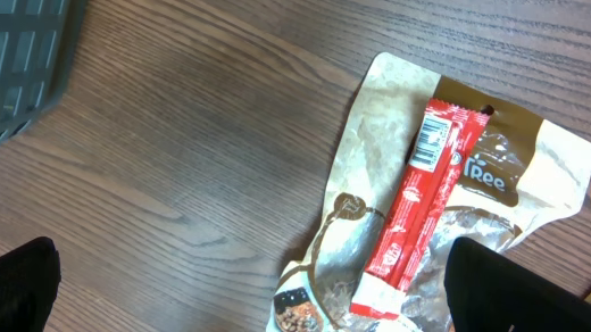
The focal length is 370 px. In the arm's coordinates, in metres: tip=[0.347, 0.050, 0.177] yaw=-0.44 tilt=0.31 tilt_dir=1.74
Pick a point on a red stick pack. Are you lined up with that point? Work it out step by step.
Red stick pack: pixel (452, 126)
Going straight down, the gripper lands at: (289, 125)
Gap right in the image ≈ 0.097 m
Gap up in the image ≈ 0.012 m
Image right, in the arm's axes = (cos(yaw), sin(yaw)) = (cos(-0.44), sin(-0.44)) = (0.905, -0.426)
Image up, in the arm's axes = (-sin(yaw), cos(yaw)) = (0.426, 0.905)
Move = gap right × image right + gap up × image up = 0.097 × (0.905, -0.426) + 0.012 × (0.426, 0.905) = (0.093, -0.030) m
Target = tip + move = (0.347, 0.050) + (0.093, -0.030) = (0.440, 0.020) m
Distance to move = √(0.093² + (-0.030)²) = 0.098 m
Lined up (within 0.02 m)? 0.098 ≥ 0.02, so no
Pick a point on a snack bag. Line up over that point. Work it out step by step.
Snack bag: pixel (521, 188)
Going straight down, the gripper lands at: (289, 125)
Gap right in the image ≈ 0.147 m
Gap up in the image ≈ -0.027 m
Image right, in the arm's axes = (cos(yaw), sin(yaw)) = (cos(-0.44), sin(-0.44)) = (0.905, -0.426)
Image up, in the arm's axes = (-sin(yaw), cos(yaw)) = (0.426, 0.905)
Move = gap right × image right + gap up × image up = 0.147 × (0.905, -0.426) + (-0.027) × (0.426, 0.905) = (0.122, -0.087) m
Target = tip + move = (0.347, 0.050) + (0.122, -0.087) = (0.469, -0.037) m
Distance to move = √(0.122² + (-0.087)²) = 0.150 m
Lined up to begin with (within 0.02 m)? 0.150 ≥ 0.02, so no
